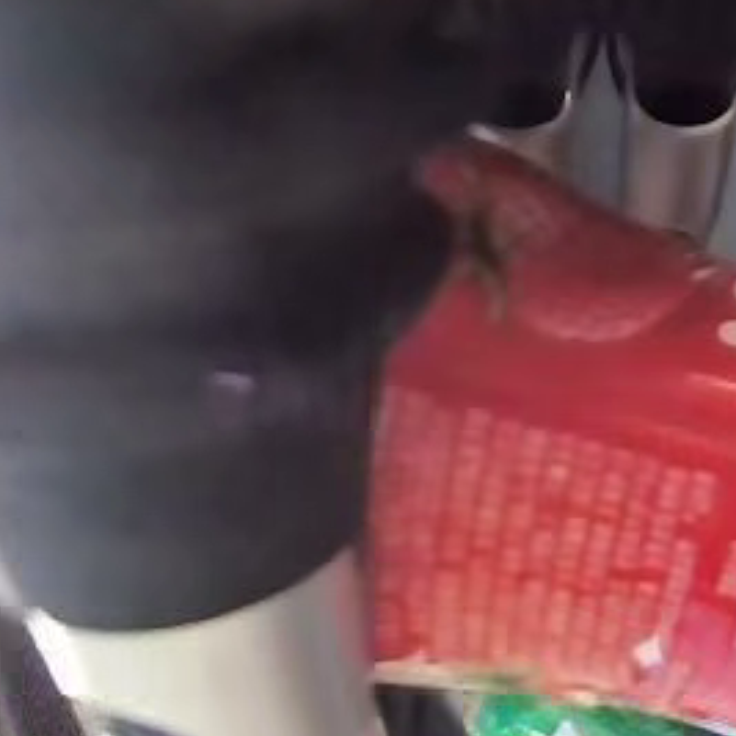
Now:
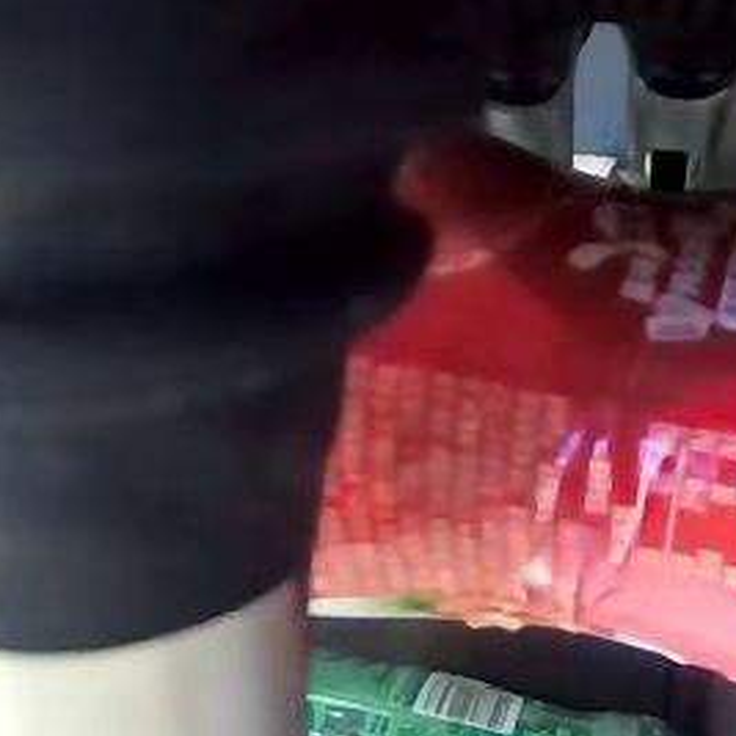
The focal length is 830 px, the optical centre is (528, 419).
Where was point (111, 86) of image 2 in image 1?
on the gripper
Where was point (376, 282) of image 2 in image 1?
on the gripper
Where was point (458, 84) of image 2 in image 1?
on the gripper
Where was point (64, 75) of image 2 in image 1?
on the gripper
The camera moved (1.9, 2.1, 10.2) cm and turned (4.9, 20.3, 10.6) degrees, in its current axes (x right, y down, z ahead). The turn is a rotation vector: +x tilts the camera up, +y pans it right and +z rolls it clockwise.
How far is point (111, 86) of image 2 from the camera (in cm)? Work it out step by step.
In image 1: it moves with the camera, so can't triangulate
Estimated depth: about 4.4 cm
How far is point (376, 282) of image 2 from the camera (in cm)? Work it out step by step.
In image 1: it moves with the camera, so can't triangulate
Estimated depth: about 5.9 cm
